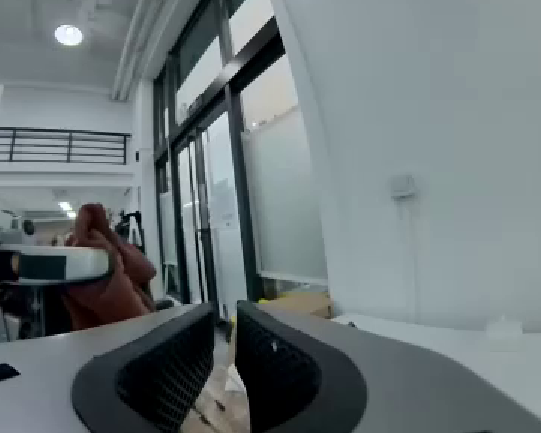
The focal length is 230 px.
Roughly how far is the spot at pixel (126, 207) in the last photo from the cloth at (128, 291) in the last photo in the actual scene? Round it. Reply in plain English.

The Euclidean distance from the spot at pixel (126, 207) in the last photo to the cloth at (128, 291) in the last photo measures 5.1 m.

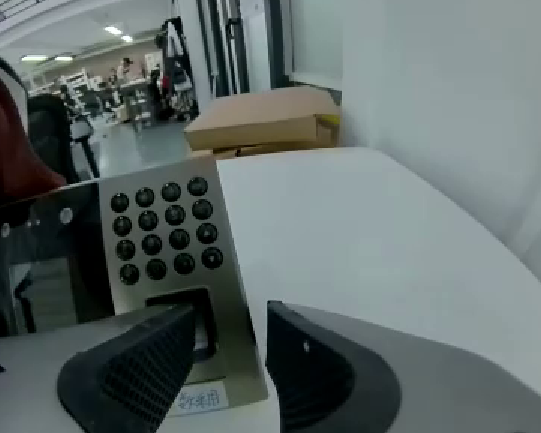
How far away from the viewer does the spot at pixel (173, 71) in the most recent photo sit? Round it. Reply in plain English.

The spot at pixel (173, 71) in the most recent photo is at a depth of 2.6 m.

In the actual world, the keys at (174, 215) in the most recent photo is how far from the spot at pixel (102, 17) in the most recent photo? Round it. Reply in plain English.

The real-world distance between the keys at (174, 215) in the most recent photo and the spot at pixel (102, 17) in the most recent photo is approximately 5.3 m.

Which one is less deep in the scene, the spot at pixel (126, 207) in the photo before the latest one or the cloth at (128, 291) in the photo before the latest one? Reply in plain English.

Between the spot at pixel (126, 207) in the photo before the latest one and the cloth at (128, 291) in the photo before the latest one, the one more in the foreground is the cloth at (128, 291) in the photo before the latest one.

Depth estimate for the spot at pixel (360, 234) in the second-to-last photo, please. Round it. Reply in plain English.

The depth of the spot at pixel (360, 234) in the second-to-last photo is 0.9 m.

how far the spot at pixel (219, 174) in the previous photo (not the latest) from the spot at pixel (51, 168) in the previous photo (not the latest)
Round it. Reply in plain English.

The direct distance between the spot at pixel (219, 174) in the previous photo (not the latest) and the spot at pixel (51, 168) in the previous photo (not the latest) works out to 3.7 m.

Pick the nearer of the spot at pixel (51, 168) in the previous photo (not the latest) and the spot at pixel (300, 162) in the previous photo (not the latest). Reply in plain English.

Comparing how far the spot at pixel (51, 168) in the previous photo (not the latest) and the spot at pixel (300, 162) in the previous photo (not the latest) are from the camera, the nearer is the spot at pixel (300, 162) in the previous photo (not the latest).

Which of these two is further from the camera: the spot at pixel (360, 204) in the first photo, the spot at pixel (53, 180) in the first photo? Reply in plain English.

Depth comparison of the spot at pixel (360, 204) in the first photo and the spot at pixel (53, 180) in the first photo: the farther is the spot at pixel (53, 180) in the first photo.

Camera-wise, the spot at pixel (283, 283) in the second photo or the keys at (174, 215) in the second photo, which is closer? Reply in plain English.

Of the keys at (174, 215) in the second photo and the spot at pixel (283, 283) in the second photo, the one nearer the lens is the keys at (174, 215) in the second photo.

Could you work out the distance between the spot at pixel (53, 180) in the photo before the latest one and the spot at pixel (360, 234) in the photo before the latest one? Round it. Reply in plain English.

A straight line from the spot at pixel (53, 180) in the photo before the latest one to the spot at pixel (360, 234) in the photo before the latest one would be 5.0 m long.

